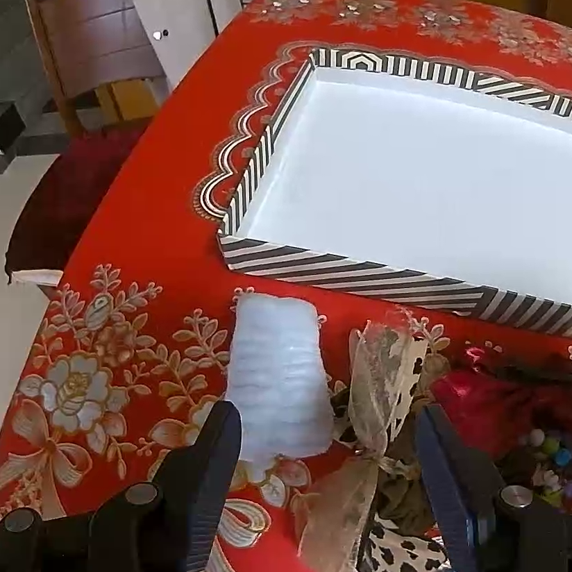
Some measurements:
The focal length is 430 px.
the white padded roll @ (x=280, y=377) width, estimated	46 millimetres
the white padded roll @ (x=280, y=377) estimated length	78 millimetres
